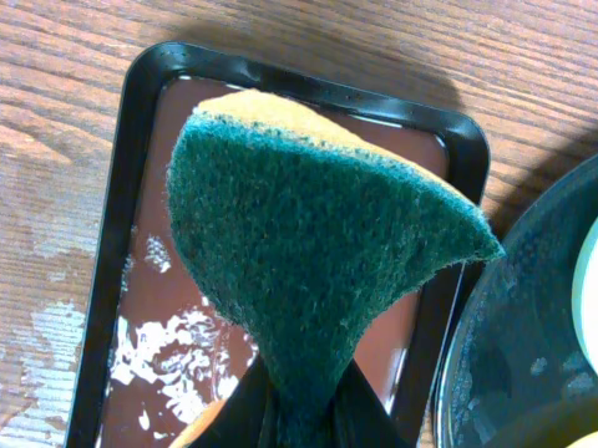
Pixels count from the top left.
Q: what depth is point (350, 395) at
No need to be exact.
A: 7cm
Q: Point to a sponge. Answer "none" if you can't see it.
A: (313, 224)
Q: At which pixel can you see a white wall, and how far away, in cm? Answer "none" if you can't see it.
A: none
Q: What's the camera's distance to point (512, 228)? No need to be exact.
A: 25cm
